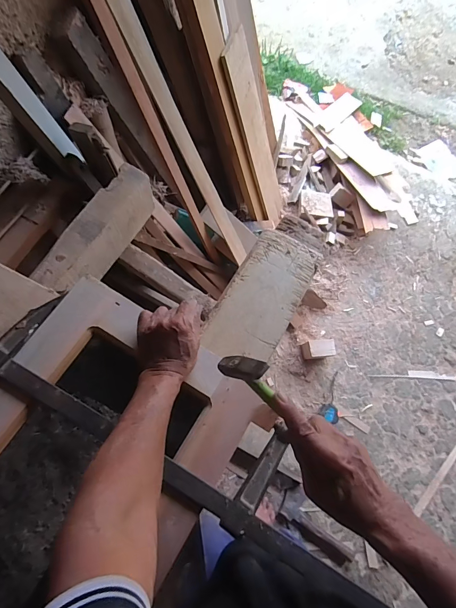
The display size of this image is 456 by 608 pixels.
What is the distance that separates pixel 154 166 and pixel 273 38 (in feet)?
4.963

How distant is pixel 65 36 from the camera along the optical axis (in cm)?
71.5

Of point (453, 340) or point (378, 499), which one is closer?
point (378, 499)

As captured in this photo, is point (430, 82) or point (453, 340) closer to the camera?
point (453, 340)

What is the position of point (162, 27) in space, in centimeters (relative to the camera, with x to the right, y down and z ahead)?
(-16.7, -70.5, 87.4)

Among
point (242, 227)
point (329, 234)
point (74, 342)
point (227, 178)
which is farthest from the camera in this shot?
point (329, 234)

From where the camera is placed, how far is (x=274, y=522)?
1.122m

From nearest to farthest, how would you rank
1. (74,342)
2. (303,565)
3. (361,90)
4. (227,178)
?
1. (303,565)
2. (74,342)
3. (227,178)
4. (361,90)

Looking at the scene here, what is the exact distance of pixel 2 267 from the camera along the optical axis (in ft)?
1.885

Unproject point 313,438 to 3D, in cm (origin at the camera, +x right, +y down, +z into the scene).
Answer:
(8.9, 13.9, 35.6)

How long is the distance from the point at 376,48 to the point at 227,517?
2.608m

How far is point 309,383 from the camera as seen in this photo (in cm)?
130.3

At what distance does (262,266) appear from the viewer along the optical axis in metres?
0.684

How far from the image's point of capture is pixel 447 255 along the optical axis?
1526 mm

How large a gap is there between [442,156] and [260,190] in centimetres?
120.2

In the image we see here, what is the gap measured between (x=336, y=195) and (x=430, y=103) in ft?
3.362

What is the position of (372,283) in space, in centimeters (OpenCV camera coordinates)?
(61.8, -8.7, 146.4)

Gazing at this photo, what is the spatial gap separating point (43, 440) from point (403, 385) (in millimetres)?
1282

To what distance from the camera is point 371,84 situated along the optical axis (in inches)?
77.35

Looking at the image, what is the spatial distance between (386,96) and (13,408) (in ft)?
7.577

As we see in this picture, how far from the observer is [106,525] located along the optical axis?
0.274m

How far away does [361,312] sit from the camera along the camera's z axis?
4.641 feet

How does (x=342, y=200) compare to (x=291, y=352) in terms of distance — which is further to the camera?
(x=342, y=200)
